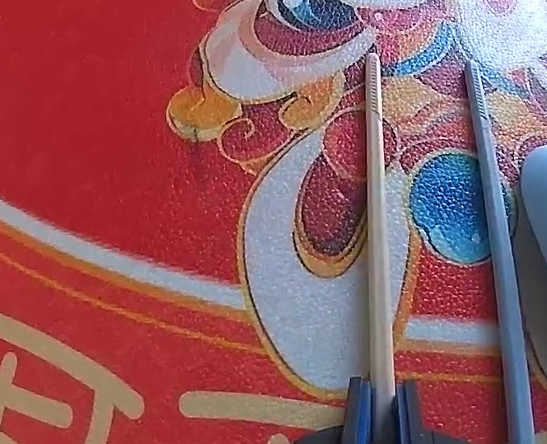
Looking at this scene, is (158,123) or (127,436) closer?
(127,436)

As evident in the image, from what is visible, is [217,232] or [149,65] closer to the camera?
[217,232]

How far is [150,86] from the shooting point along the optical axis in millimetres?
179

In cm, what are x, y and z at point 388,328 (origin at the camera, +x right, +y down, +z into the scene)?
(3.1, 2.9, 13.2)

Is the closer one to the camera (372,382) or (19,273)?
(372,382)

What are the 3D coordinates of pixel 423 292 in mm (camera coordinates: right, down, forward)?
(42, 20, 138)

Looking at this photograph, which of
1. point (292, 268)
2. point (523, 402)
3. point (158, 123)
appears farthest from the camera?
point (158, 123)

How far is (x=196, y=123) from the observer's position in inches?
6.69

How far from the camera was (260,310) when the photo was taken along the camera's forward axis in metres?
0.140

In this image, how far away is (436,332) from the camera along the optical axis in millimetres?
133

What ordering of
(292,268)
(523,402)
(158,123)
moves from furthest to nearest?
(158,123), (292,268), (523,402)

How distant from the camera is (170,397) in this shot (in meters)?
0.130

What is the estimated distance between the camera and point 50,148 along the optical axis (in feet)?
0.559

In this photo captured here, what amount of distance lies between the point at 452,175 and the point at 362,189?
1.18 inches

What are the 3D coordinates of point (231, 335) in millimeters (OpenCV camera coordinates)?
(-12, 31, 137)

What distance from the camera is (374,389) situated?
0.402 feet

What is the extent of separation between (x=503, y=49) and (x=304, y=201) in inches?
4.19

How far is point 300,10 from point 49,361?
6.14 inches

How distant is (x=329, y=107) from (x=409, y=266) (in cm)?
6.2

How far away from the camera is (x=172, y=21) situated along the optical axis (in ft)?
0.639

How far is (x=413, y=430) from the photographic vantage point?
3.66 inches

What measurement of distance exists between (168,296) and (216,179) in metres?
0.040
